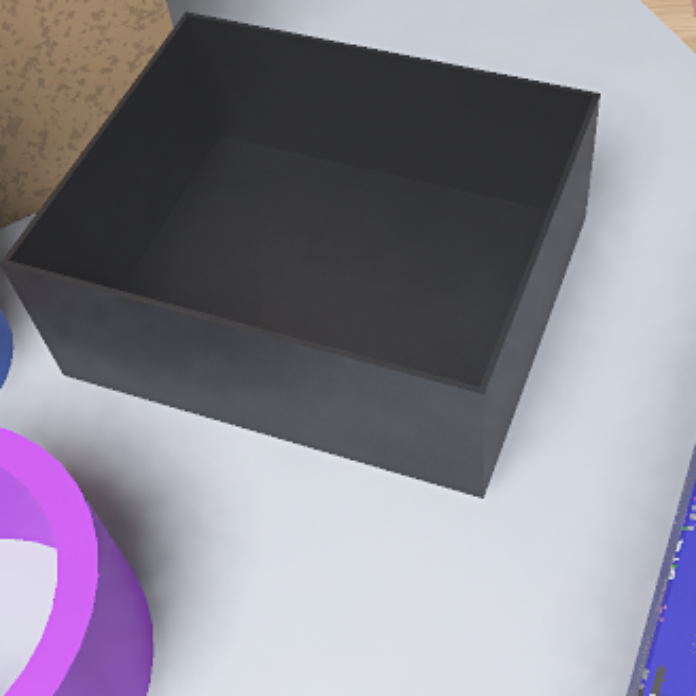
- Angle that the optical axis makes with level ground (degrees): 53
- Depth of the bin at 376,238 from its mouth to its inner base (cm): 5.0
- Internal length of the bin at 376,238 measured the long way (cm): 13.0
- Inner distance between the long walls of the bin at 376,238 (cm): 10.5
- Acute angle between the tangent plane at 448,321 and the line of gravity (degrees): 90
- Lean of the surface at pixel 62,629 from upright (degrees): 90
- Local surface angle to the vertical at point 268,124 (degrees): 0
